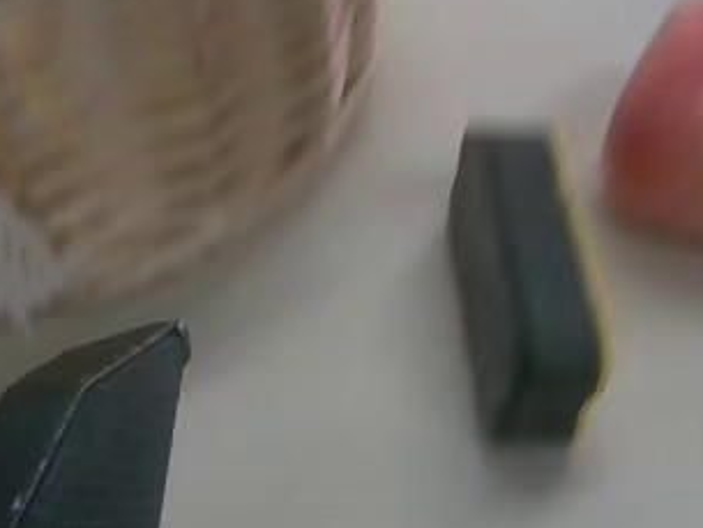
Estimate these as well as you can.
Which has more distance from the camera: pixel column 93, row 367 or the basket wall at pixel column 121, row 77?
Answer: The basket wall at pixel column 121, row 77.
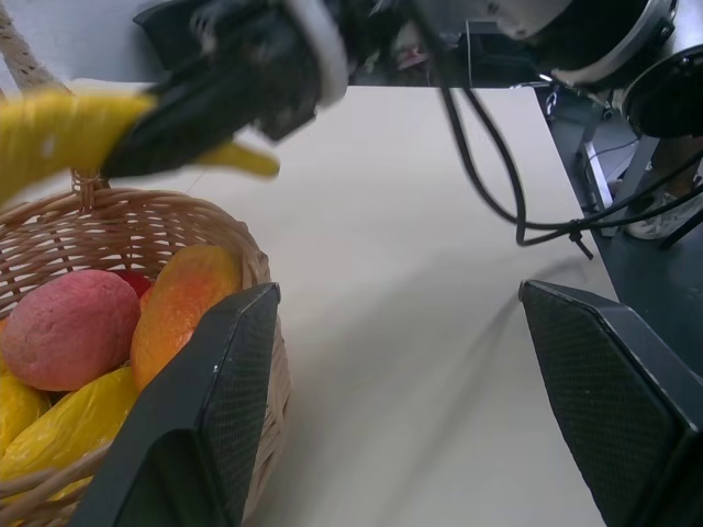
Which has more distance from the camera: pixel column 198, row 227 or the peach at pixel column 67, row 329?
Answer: Pixel column 198, row 227.
